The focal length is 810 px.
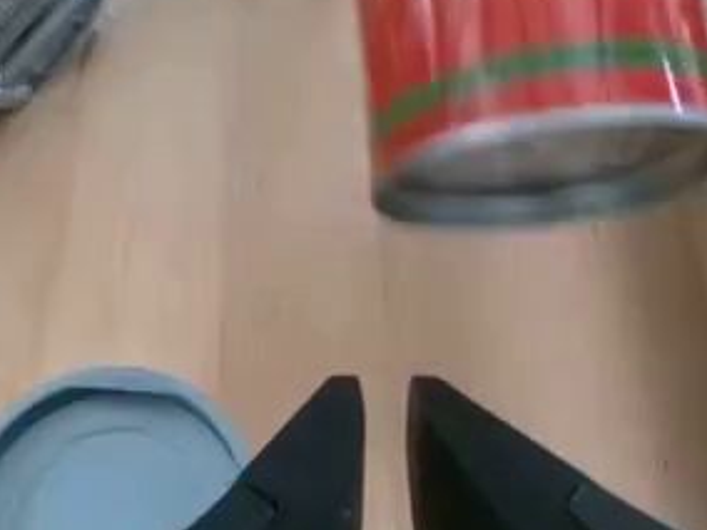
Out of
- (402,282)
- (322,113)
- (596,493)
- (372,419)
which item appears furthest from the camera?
(322,113)

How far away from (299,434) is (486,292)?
163 mm

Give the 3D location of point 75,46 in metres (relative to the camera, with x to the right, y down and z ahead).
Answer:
(-0.095, -0.075, 0.275)

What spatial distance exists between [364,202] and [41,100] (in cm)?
11.4

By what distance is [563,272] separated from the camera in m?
0.25

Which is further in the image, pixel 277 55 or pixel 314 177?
pixel 277 55

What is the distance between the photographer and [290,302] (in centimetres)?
23.5

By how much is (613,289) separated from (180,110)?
0.15 meters

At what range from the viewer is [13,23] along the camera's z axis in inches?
10.21

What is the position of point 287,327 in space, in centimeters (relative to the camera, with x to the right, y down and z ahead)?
(-1.9, 1.8, 23.1)

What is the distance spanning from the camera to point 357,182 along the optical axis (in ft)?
0.85

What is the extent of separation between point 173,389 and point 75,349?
0.05 metres

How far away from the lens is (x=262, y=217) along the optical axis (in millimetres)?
250

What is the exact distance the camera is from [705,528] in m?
0.21

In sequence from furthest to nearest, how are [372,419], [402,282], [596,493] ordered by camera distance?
1. [402,282]
2. [372,419]
3. [596,493]

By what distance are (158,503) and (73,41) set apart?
17.0 centimetres

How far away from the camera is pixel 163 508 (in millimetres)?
175

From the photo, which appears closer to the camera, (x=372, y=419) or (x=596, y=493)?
(x=596, y=493)

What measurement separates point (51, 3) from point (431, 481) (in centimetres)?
23.4

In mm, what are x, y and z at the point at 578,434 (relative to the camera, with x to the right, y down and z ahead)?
(60, 46, 221)

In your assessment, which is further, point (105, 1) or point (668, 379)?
point (105, 1)

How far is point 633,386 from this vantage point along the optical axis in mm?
230

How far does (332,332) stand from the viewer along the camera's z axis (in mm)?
231
